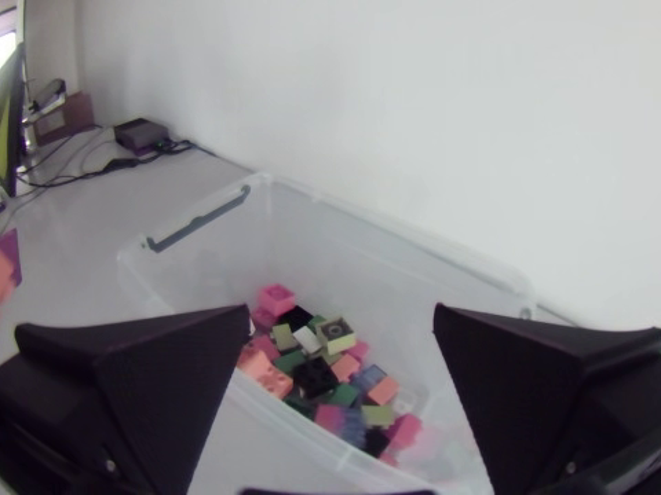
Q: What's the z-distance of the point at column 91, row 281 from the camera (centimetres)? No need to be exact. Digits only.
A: 39
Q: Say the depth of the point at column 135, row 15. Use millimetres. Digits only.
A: 721
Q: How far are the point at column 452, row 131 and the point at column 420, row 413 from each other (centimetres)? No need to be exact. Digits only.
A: 37
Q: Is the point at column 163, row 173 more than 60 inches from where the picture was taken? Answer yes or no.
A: No
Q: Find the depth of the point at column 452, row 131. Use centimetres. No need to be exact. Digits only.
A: 40
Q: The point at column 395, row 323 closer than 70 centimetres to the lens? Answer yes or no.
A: Yes
